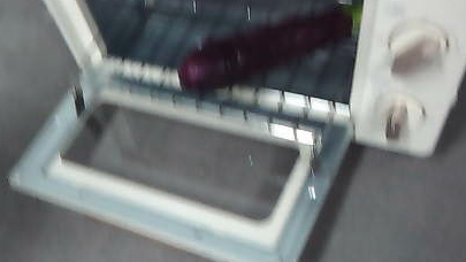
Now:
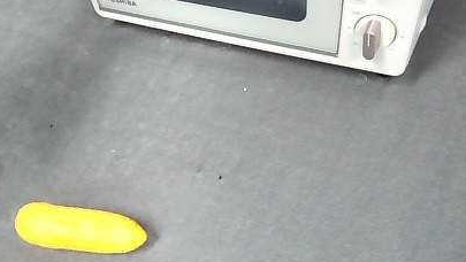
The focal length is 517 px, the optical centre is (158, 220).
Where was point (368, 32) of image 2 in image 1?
[392, 116]
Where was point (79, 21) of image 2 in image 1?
[66, 76]
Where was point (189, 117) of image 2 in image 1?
[189, 193]
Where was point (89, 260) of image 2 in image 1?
out of view
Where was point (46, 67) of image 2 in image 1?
[31, 131]
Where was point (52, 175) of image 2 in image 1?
[39, 260]
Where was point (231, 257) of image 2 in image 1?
out of view
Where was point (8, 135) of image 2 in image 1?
out of view
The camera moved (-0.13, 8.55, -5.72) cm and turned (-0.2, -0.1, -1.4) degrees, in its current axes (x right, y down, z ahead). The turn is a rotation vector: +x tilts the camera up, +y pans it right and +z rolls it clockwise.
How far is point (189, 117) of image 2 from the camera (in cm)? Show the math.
Same point in image 1: (189, 193)
Lens distortion: small
With the camera's turn undone = (189, 193) rotated by (0.2, 0.1, 1.4) degrees = (191, 192)
Parallax in y = 192 - 117 = 75 px
Pixels from centre = 192 - 220 = -28 px
Depth = (focal length · move down - pixels from centre · move ahead) / parallax = (517 · 8.55 - (-28) · (-5.72)) / 75 = (4420.35 - 160.16) / 75 = 4260.19 / 75 = 56.8 cm
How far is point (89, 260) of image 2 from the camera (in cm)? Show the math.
Same point in image 1: out of view, so can't triangulate
Estimated depth ≈ 51.6 cm
